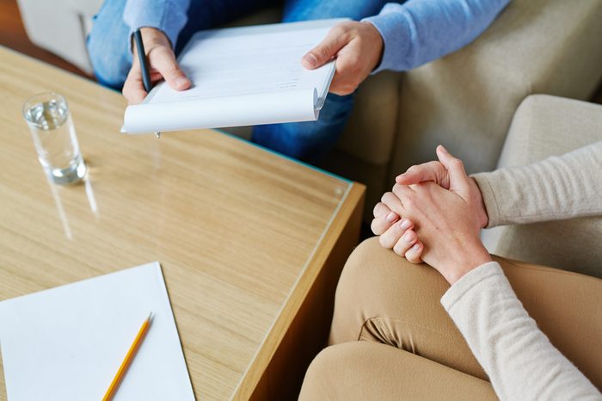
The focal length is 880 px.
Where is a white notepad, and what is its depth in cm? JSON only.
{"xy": [241, 81], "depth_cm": 108.8}
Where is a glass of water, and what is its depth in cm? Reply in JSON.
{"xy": [54, 138], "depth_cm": 112.2}
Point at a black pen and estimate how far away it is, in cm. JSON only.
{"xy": [144, 64], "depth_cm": 113.0}
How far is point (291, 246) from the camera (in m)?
1.109
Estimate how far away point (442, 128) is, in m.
1.389
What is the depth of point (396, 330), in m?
0.988
